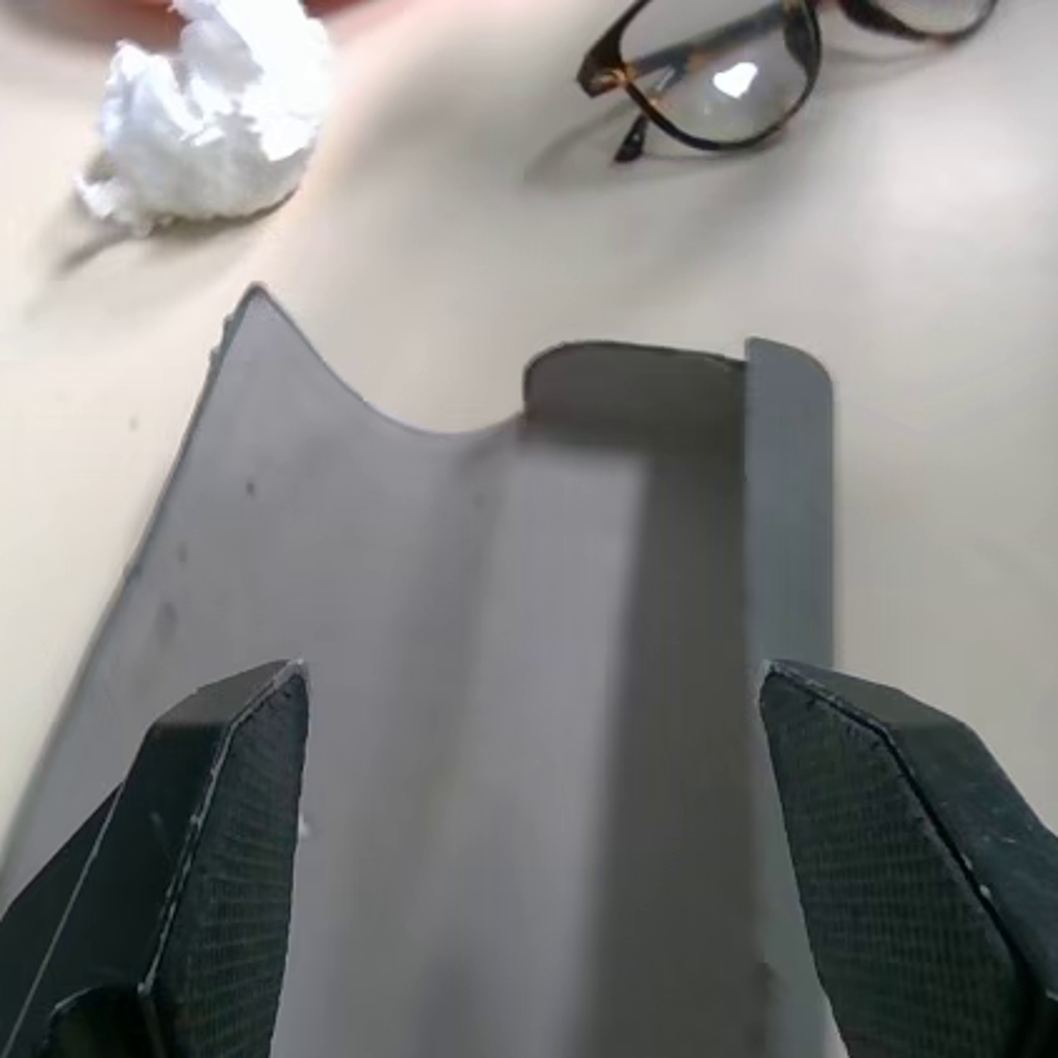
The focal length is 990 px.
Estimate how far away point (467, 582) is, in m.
0.19
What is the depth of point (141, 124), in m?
0.24
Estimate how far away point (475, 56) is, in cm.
28.2
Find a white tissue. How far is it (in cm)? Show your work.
Pixel: (206, 126)
Opposite edges: (101, 116), (324, 116)
Size in the image = 324 − 101 = 223 px
Physical size ≈ 5.7 cm
Depth = focal length × physical size / size in the image = 990 × 5.7 / 223 = 25.3 cm
